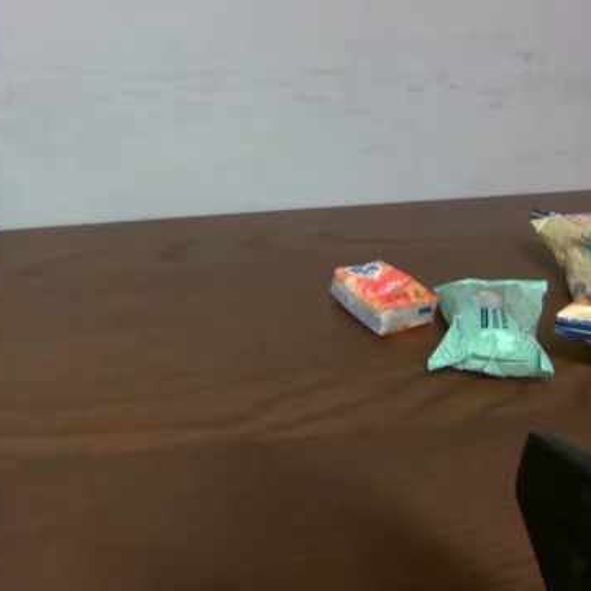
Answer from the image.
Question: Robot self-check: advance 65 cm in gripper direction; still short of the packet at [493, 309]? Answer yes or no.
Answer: No

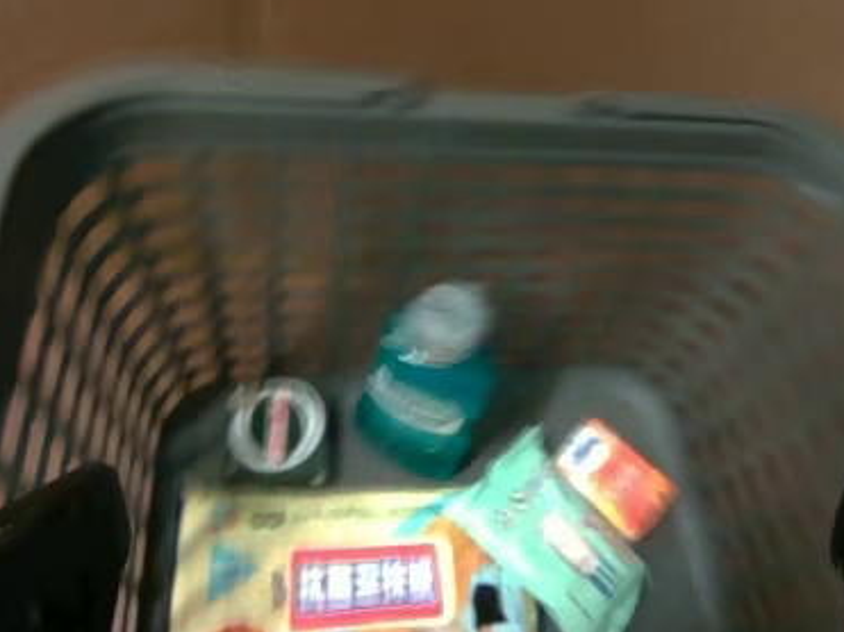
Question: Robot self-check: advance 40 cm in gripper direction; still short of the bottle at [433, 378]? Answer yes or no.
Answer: No

